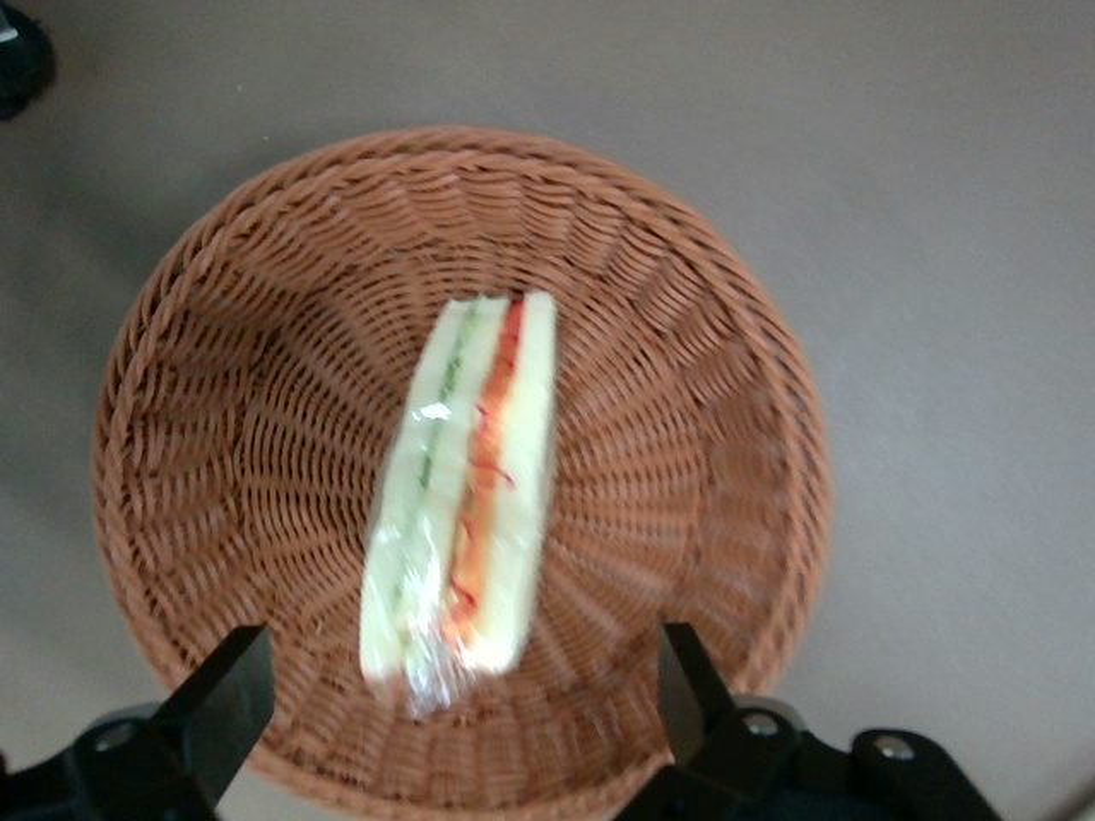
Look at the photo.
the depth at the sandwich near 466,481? About 219 millimetres.
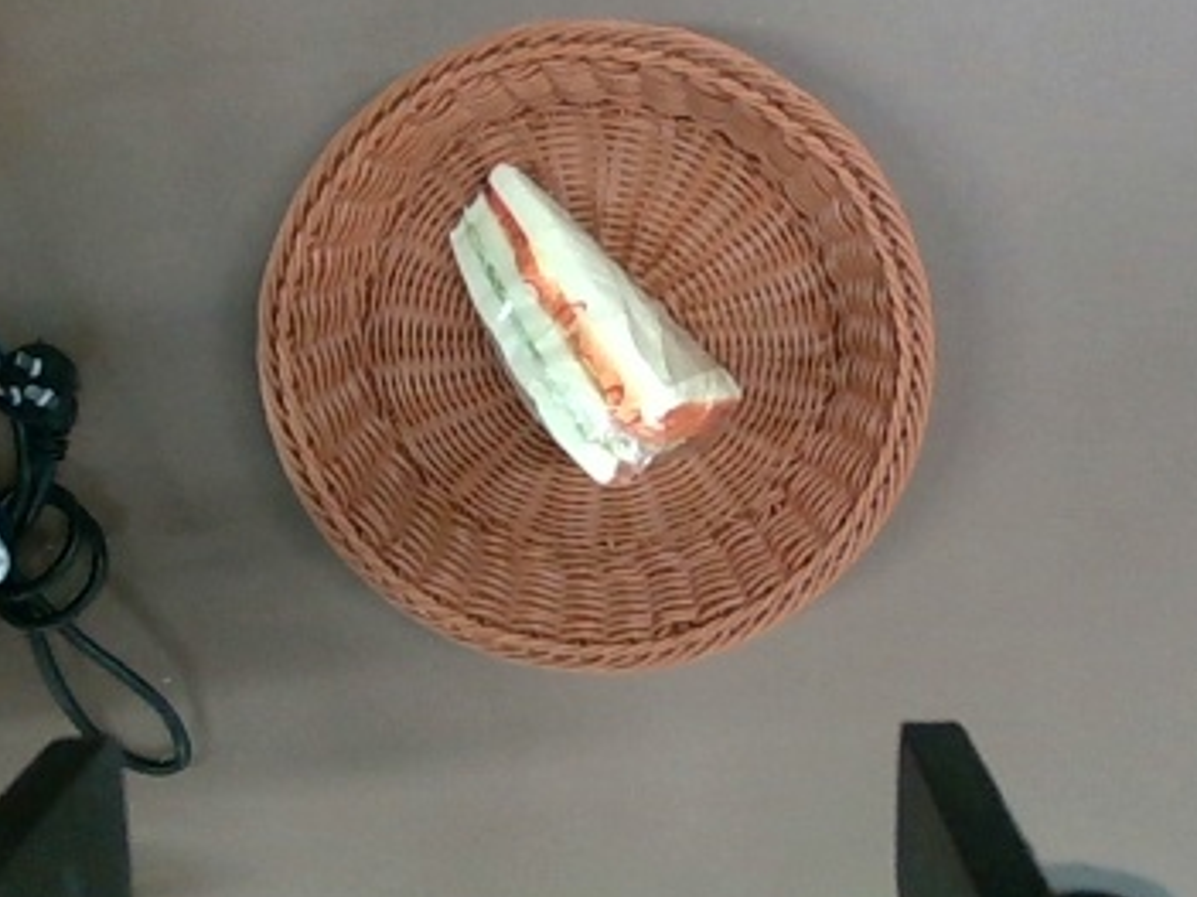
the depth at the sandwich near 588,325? About 527 millimetres.
